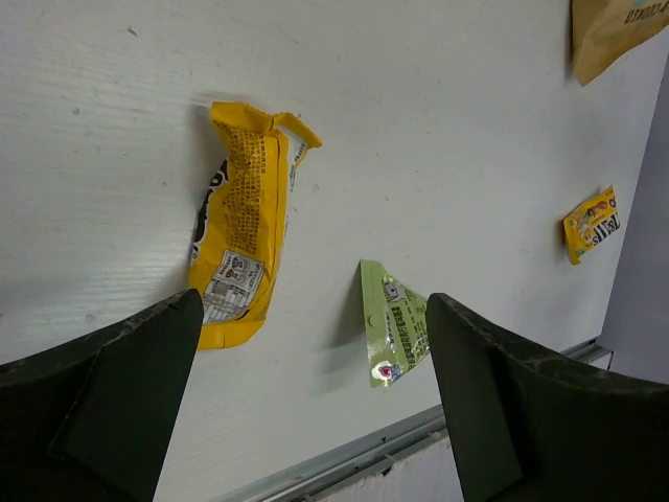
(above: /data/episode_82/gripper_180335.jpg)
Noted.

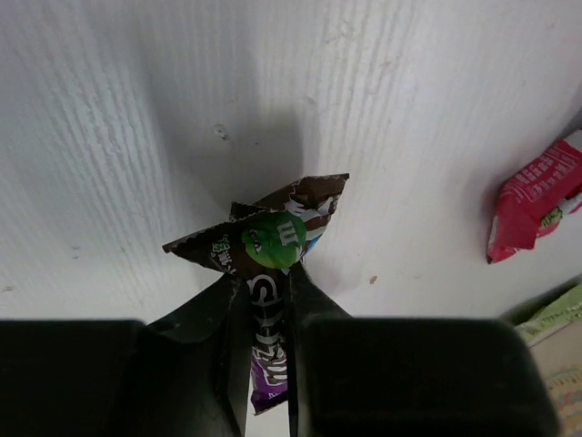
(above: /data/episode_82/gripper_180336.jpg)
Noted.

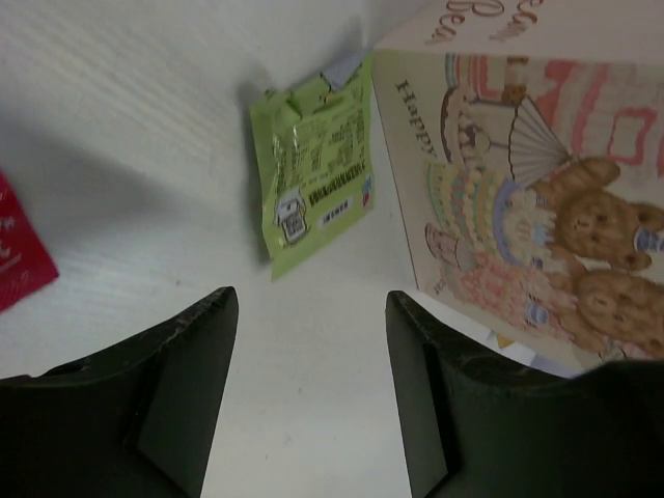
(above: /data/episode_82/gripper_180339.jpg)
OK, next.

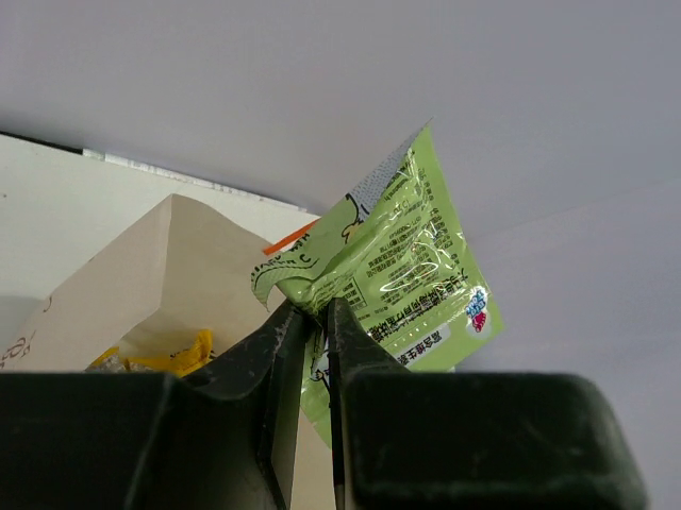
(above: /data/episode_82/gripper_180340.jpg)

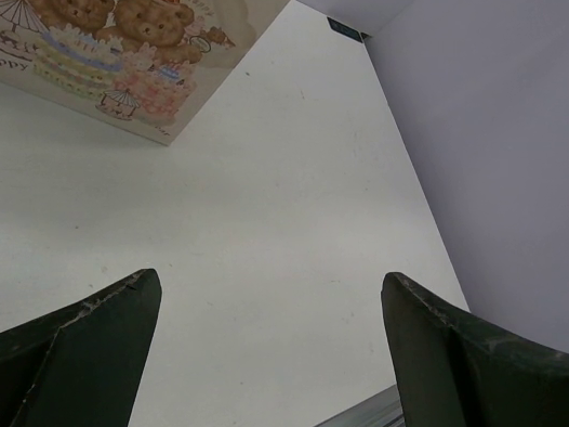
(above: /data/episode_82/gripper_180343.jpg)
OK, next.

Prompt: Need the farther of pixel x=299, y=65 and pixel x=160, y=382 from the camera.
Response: I'd go with pixel x=299, y=65.

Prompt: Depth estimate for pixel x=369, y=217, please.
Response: About 69.4 cm.

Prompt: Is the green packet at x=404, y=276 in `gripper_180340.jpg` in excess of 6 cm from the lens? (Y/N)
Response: Y.

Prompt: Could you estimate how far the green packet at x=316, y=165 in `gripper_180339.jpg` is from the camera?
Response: I'd say 20.3 cm.

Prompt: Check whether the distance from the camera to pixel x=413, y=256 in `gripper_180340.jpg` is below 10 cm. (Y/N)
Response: N.

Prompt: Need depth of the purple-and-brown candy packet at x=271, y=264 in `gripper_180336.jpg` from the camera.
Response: About 11.7 cm.

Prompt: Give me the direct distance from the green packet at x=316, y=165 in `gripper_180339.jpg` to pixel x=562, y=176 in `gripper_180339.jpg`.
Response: About 11.4 cm, straight-line.

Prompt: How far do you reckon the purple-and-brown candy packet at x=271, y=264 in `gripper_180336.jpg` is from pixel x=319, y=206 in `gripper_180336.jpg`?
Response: It comes to 2.6 cm.

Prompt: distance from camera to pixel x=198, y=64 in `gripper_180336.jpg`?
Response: Pixel x=198, y=64 in `gripper_180336.jpg` sits about 9.9 cm away.

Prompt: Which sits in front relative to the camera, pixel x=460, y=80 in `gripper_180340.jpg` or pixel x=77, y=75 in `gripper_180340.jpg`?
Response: The nearer one is pixel x=77, y=75 in `gripper_180340.jpg`.

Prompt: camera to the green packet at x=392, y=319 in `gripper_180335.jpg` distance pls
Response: It's about 29.5 cm away.

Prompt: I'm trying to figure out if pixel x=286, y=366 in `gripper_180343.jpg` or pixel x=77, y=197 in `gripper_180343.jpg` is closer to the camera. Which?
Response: Pixel x=77, y=197 in `gripper_180343.jpg` sits closer.

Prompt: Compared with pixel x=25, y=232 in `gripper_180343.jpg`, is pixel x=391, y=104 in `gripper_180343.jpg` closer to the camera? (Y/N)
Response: N.

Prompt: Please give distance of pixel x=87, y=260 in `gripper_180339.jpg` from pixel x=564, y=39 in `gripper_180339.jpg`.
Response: My estimate is 20.6 cm.

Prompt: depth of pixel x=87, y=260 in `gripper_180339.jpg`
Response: Looks like 15.6 cm.

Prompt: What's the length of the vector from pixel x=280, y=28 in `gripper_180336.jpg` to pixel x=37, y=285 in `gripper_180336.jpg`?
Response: Approximately 13.0 cm.

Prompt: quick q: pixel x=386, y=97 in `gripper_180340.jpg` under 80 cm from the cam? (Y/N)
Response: Y.

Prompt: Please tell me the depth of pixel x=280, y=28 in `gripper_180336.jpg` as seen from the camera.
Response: Maybe 9.8 cm.

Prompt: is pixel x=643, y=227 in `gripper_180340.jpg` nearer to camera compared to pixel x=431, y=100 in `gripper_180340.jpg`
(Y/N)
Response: N.

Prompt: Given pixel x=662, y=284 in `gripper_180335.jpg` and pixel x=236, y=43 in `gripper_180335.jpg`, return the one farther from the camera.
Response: It's pixel x=662, y=284 in `gripper_180335.jpg`.

